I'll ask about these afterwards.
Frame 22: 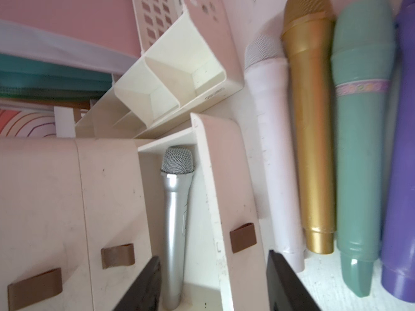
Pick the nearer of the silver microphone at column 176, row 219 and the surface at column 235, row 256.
the surface at column 235, row 256
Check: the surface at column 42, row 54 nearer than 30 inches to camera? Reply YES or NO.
YES
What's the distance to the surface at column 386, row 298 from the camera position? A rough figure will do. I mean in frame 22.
8 inches
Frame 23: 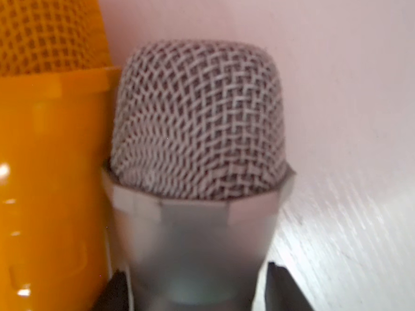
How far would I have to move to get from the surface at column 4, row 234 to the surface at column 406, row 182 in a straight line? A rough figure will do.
5 inches
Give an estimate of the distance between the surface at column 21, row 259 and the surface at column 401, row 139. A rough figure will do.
5 inches
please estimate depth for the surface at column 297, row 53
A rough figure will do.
4 inches
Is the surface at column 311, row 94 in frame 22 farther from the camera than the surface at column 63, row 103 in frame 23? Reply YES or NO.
YES
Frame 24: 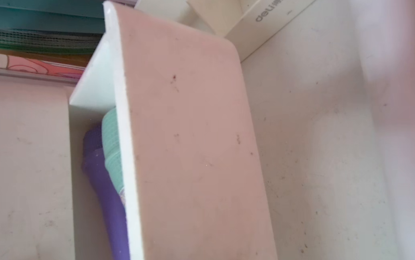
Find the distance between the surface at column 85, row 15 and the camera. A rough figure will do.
12 inches
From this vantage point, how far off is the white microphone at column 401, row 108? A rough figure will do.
5 inches
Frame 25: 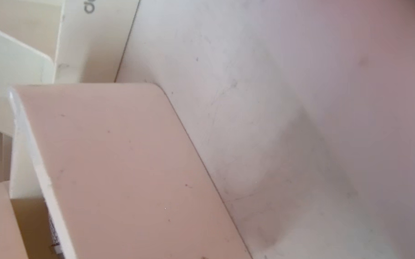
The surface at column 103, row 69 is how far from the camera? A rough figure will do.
8 inches
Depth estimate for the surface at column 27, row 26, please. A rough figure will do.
8 inches
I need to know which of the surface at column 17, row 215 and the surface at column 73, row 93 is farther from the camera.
the surface at column 17, row 215
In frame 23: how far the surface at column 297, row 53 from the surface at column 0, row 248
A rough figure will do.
4 inches
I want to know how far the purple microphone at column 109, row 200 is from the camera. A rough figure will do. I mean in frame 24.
8 inches
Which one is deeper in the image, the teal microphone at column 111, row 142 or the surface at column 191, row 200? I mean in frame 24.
the teal microphone at column 111, row 142
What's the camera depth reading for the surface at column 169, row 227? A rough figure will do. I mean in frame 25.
5 inches
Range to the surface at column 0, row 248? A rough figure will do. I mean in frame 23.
3 inches
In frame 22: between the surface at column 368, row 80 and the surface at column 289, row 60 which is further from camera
the surface at column 289, row 60
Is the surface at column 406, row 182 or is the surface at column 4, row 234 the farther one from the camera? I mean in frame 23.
the surface at column 406, row 182
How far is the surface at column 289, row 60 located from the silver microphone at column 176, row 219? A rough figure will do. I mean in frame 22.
10 inches
